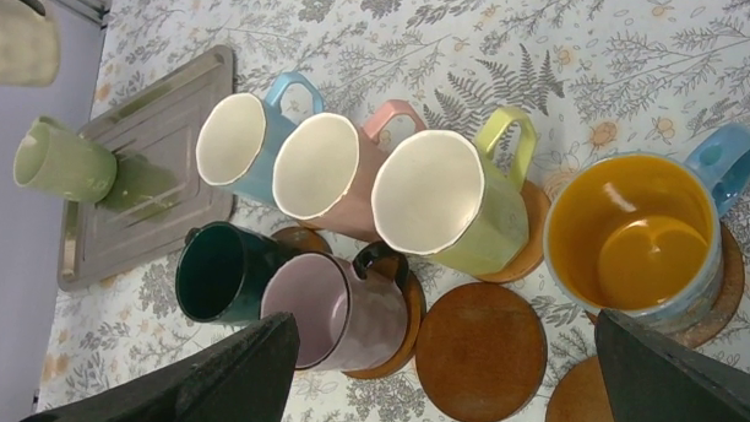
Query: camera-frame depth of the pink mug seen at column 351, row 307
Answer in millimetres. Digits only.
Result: 371
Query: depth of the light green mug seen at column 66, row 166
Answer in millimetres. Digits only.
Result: 671
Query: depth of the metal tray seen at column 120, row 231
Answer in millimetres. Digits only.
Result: 700
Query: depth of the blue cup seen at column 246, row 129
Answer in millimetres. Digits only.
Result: 446
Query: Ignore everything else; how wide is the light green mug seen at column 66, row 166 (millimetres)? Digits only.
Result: 81
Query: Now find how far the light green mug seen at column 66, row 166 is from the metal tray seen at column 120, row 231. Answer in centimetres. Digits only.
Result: 10.1
